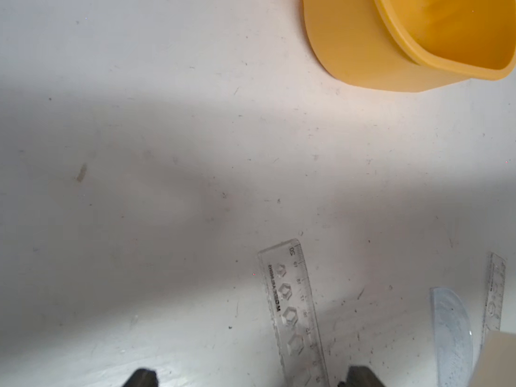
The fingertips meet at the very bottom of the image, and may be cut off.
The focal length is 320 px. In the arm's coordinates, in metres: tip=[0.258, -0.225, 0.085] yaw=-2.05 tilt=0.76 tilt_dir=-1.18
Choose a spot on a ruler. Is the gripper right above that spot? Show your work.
Ruler: at (292, 305)
Where the gripper would land: (176, 320)
Gap right in the picture ~ 0.071 m
Gap up in the picture ~ -0.002 m
Picture right, in the arm's axes = (cos(yaw), sin(yaw)) = (cos(-2.05), sin(-2.05)) = (-0.461, -0.887)
Picture up, in the arm's axes = (-sin(yaw), cos(yaw)) = (0.887, -0.461)
Move = gap right * picture right + gap up * picture up = 0.071 * (-0.461, -0.887) + (-0.002) * (0.887, -0.461) = (-0.035, -0.062) m
New position = tip + move = (0.258, -0.225) + (-0.035, -0.062) = (0.223, -0.287) m
Distance to move = sqrt((-0.035)**2 + (-0.062)**2) = 0.071 m
Lined up (within 0.02 m)? 0.071 >= 0.02, so no
